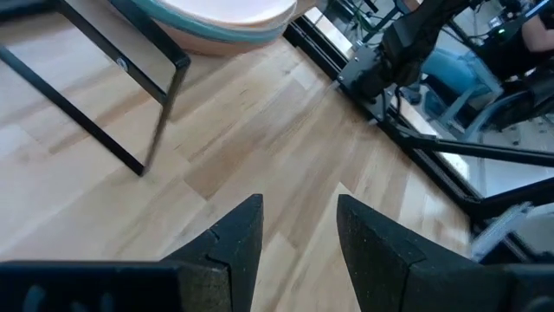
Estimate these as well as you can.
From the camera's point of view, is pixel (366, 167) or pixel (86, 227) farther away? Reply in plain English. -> Of pixel (86, 227) and pixel (366, 167), the camera is farther from pixel (366, 167).
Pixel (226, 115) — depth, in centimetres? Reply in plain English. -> The photo places pixel (226, 115) at a depth of 38 centimeters.
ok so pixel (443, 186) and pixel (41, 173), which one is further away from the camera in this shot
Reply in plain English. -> Between pixel (443, 186) and pixel (41, 173), the one lying at greater depth is pixel (443, 186).
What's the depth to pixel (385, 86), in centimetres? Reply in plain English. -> The depth of pixel (385, 86) is 53 centimeters.
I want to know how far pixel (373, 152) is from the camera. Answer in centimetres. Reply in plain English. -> In camera coordinates, pixel (373, 152) has a depth of 53 centimeters.
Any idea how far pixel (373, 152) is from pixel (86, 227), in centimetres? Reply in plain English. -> A straight line from pixel (373, 152) to pixel (86, 227) would be 46 centimeters long.
